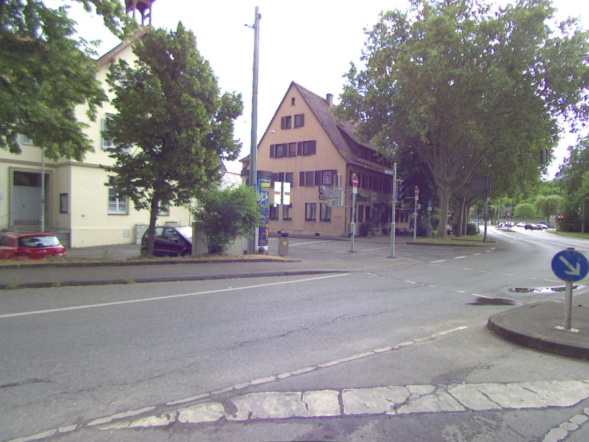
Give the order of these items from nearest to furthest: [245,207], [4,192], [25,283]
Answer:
[25,283]
[245,207]
[4,192]

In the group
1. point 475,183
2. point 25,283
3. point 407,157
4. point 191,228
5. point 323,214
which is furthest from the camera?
point 407,157

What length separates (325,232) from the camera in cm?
3324

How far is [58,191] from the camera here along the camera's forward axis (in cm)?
2198

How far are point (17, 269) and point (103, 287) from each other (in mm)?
2601

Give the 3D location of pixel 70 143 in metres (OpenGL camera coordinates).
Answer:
(-8.09, 2.71, -13.41)

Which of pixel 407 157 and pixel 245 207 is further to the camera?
pixel 407 157

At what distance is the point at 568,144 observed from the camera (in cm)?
7341

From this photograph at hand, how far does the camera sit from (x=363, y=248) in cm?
1941

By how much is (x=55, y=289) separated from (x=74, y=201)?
1604 centimetres

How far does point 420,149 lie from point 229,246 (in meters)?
22.7

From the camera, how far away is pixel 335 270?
10737 mm

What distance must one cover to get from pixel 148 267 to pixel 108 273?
3.47 feet

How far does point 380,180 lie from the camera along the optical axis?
39.4 meters

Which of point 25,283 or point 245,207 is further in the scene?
point 245,207

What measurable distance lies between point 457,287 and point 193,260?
7.24 meters

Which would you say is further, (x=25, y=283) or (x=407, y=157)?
(x=407, y=157)

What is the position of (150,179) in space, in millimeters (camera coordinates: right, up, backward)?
(-4763, 1297, -12158)

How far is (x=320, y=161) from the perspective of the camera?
1324 inches

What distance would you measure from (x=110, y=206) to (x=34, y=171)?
4.74 m

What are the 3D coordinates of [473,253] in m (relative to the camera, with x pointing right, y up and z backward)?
(8.93, -1.56, -17.76)

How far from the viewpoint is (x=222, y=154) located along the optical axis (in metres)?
11.6

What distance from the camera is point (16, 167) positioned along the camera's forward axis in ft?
68.3
